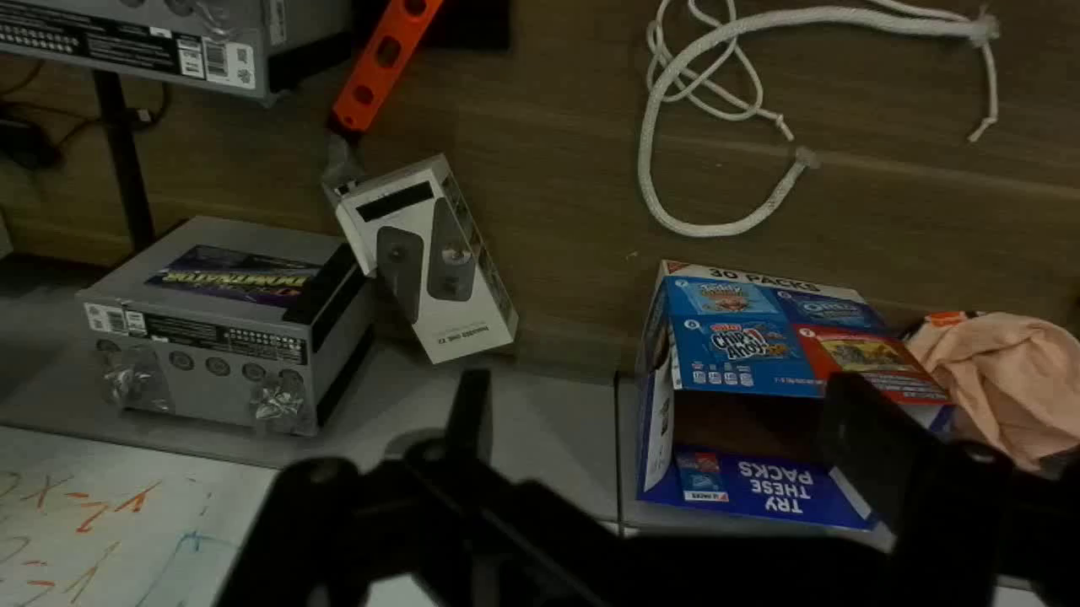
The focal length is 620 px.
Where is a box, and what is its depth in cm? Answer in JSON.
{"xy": [752, 334], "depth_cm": 60.8}
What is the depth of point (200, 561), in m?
0.548
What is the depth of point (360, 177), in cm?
70.6
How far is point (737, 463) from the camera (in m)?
0.679
